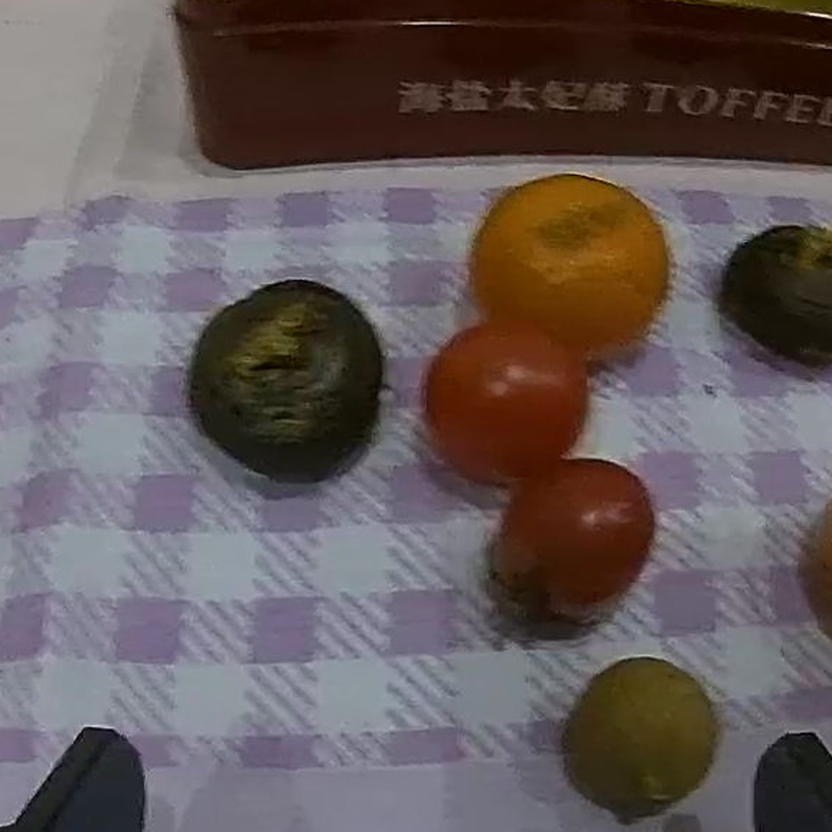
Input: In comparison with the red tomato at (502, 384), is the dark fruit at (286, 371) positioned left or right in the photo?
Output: Left.
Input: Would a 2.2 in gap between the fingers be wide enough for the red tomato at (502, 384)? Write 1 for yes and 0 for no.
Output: 1
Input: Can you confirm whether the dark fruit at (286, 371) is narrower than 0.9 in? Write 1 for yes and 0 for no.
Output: 0
